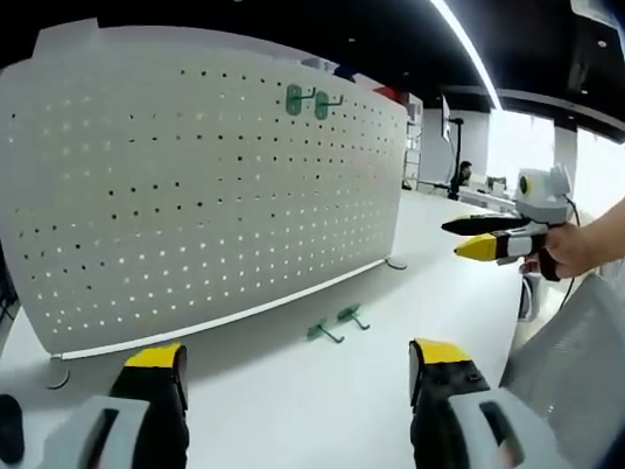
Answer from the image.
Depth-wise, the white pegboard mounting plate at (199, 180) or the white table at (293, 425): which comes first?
the white table
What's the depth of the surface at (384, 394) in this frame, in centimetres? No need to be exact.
23cm
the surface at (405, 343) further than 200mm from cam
yes
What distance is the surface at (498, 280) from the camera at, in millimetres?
499mm
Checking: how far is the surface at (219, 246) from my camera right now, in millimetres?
298mm
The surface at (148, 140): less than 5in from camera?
no
